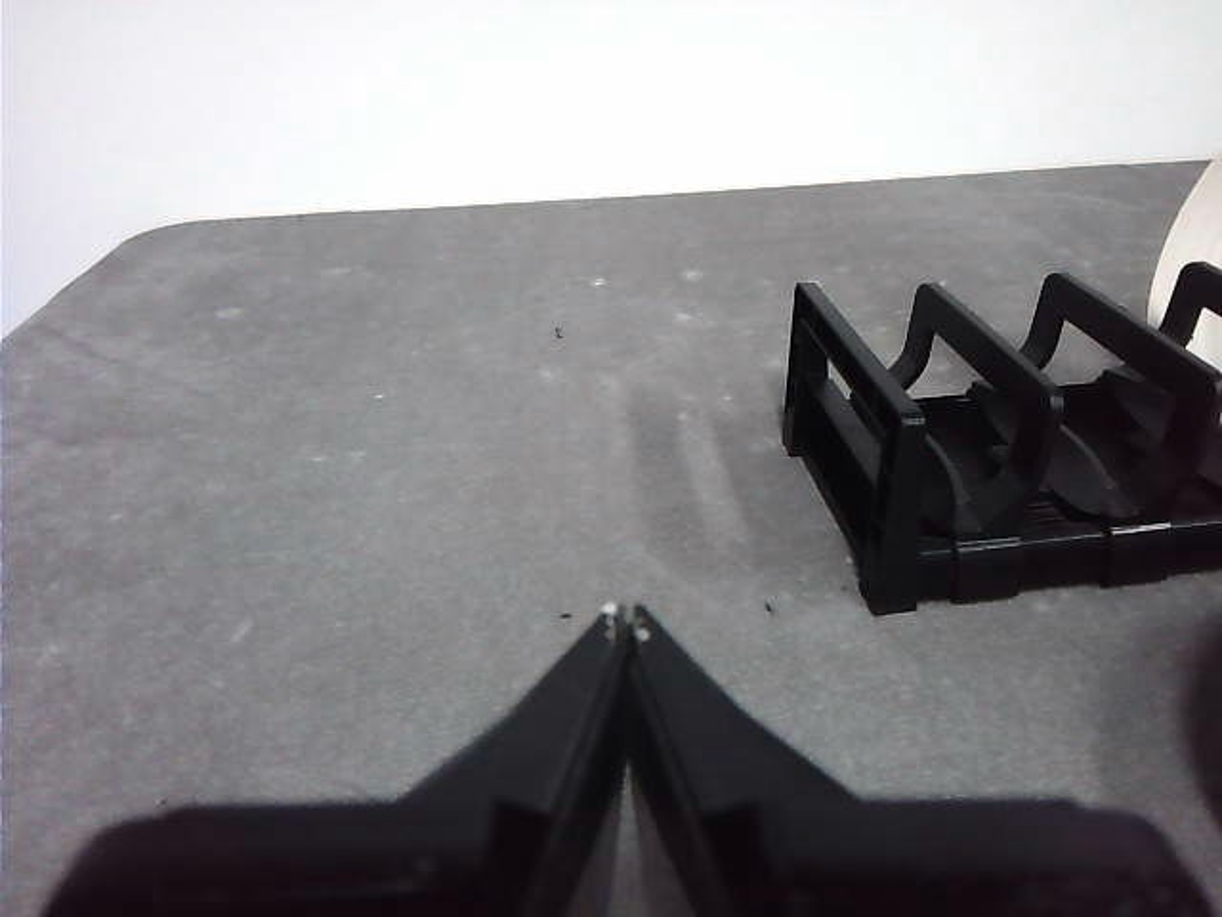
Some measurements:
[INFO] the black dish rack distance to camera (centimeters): 29.7
